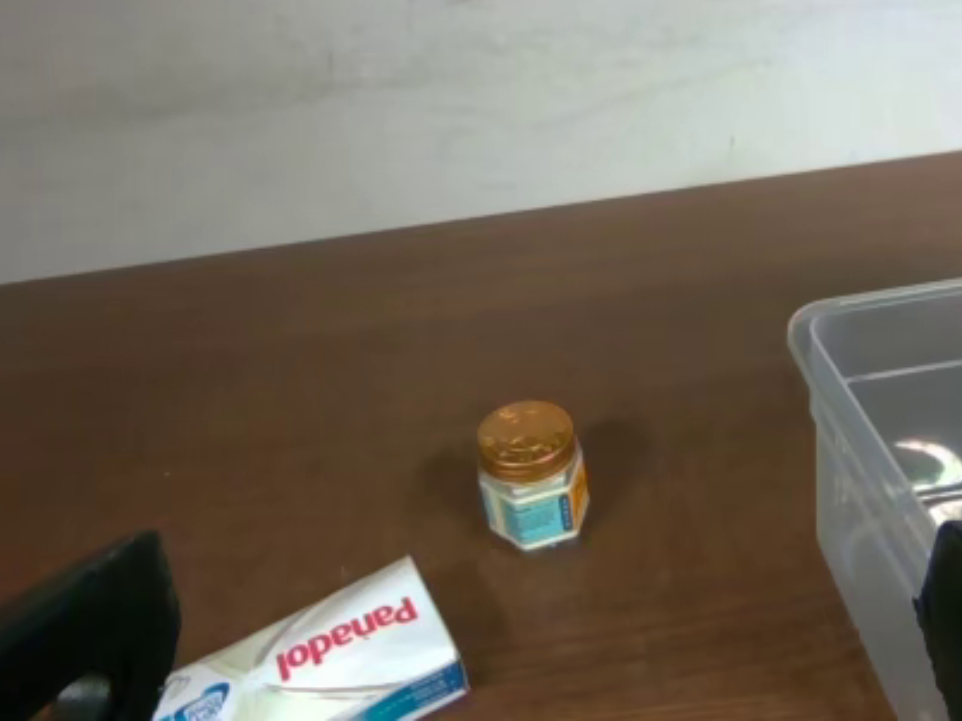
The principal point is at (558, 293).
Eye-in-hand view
Describe the jar's position with the gripper's fingertips as the reference point: three values x, y, z in centimeters, camera axes x right, y down, z forward.
Answer:
(-0.6, 4.6, 21.2)
